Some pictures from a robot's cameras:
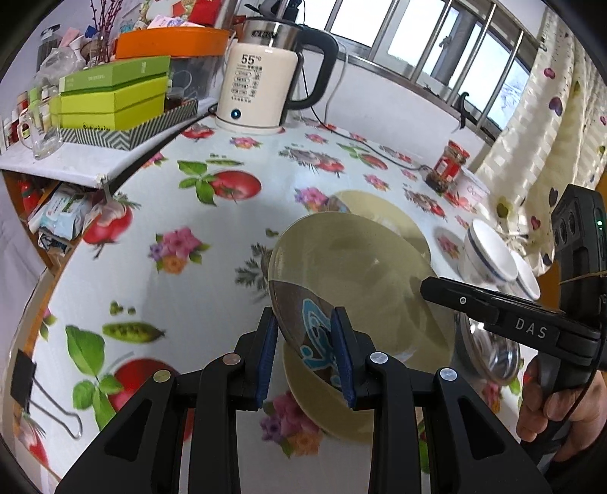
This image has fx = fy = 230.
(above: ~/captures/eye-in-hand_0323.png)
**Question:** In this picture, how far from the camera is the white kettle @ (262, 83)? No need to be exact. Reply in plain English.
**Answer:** Roughly 13 in from the viewpoint.

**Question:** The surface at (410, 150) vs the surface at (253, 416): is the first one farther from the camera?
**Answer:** Yes.

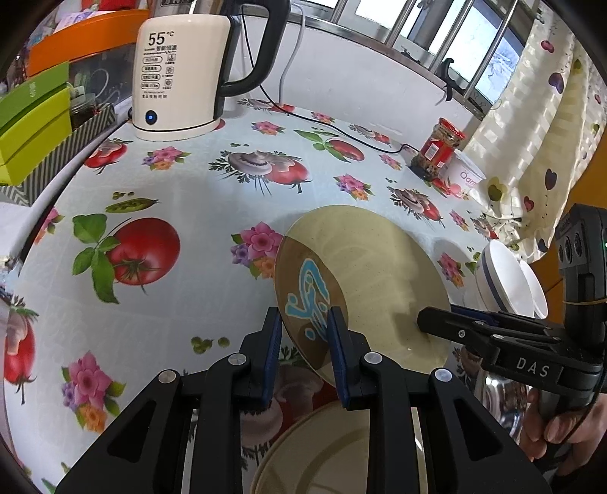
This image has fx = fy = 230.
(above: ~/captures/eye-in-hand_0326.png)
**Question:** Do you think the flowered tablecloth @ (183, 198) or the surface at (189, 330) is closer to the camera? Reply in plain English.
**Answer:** It's the surface at (189, 330).

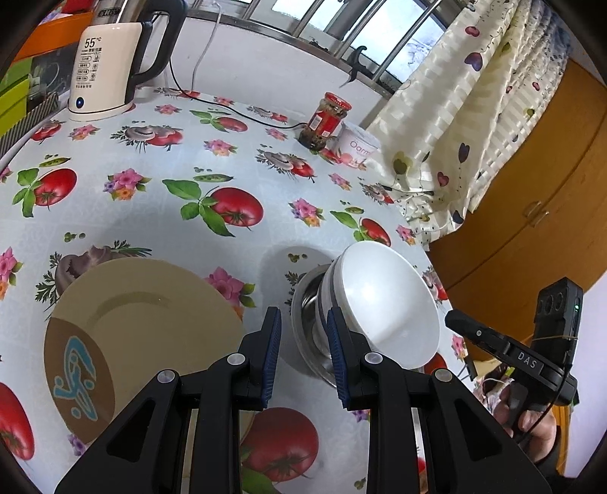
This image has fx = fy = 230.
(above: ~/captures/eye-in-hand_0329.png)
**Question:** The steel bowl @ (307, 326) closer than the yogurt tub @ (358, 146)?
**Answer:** Yes.

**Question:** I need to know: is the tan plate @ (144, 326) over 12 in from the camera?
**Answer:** No.

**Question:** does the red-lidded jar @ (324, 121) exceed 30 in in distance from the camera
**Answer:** No.

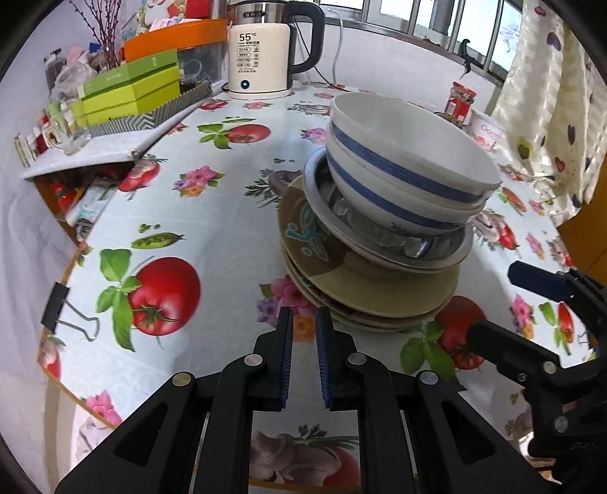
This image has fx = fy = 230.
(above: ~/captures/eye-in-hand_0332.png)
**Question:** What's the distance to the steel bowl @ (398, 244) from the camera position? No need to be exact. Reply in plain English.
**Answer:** About 5 in from the camera.

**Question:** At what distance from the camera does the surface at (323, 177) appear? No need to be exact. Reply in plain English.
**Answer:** That's 6 in.

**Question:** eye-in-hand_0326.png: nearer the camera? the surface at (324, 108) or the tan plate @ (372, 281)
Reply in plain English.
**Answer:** The nearer one is the tan plate @ (372, 281).

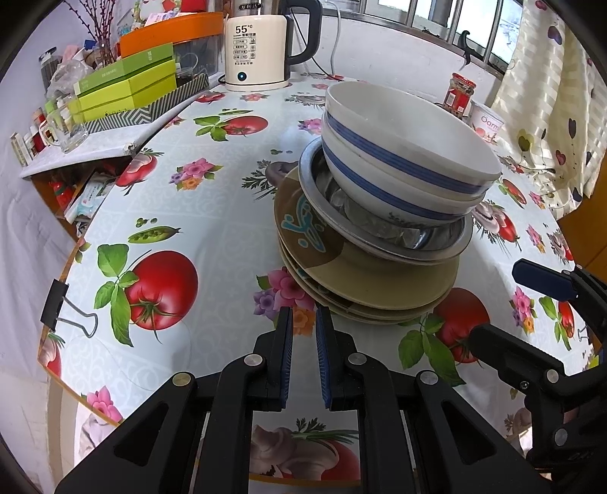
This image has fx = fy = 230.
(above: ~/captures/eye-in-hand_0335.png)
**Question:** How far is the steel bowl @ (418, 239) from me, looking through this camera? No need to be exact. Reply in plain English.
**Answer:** Looks like 5 in.

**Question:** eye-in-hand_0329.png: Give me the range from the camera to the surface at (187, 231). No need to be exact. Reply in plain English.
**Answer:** Maybe 8 in.

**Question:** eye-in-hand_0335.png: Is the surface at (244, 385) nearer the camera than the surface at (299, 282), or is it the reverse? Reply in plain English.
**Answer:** The surface at (244, 385) is the nearer one.

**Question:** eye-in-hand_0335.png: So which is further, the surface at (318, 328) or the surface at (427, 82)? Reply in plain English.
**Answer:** That would be the surface at (427, 82).

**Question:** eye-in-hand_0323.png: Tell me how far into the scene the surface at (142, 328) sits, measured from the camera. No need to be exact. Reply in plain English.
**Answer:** Approximately 5 in.

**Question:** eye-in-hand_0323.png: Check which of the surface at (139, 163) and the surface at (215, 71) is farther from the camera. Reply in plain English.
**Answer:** Probably the surface at (215, 71).

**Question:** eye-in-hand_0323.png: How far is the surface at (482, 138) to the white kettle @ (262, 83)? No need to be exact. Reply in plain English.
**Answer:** Straight line: 29 in.

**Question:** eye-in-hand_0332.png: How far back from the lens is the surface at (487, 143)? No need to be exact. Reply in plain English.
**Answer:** Approximately 16 in.

